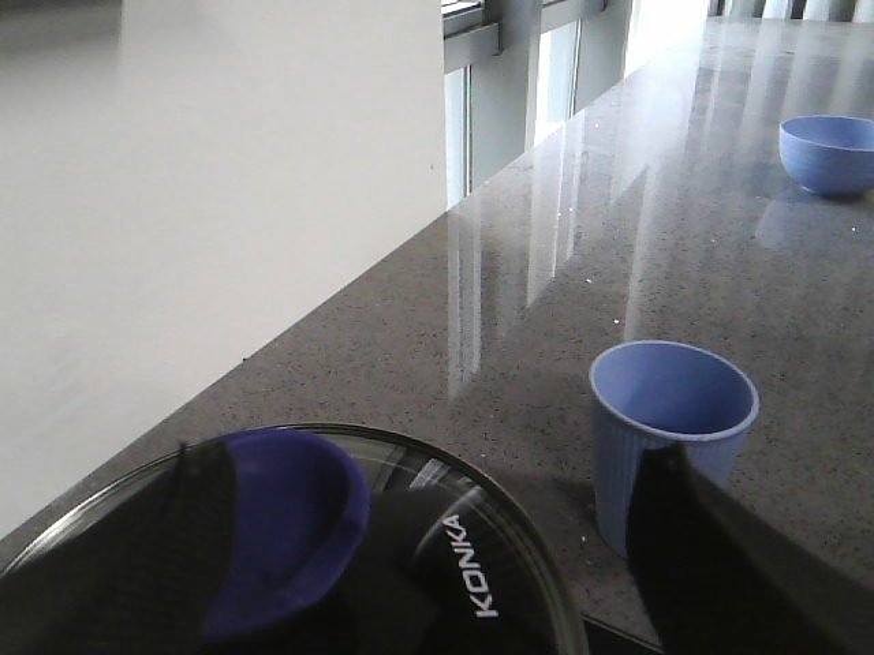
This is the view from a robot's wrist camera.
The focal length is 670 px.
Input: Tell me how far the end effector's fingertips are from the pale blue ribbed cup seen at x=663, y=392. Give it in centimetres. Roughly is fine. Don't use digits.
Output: Thirty centimetres
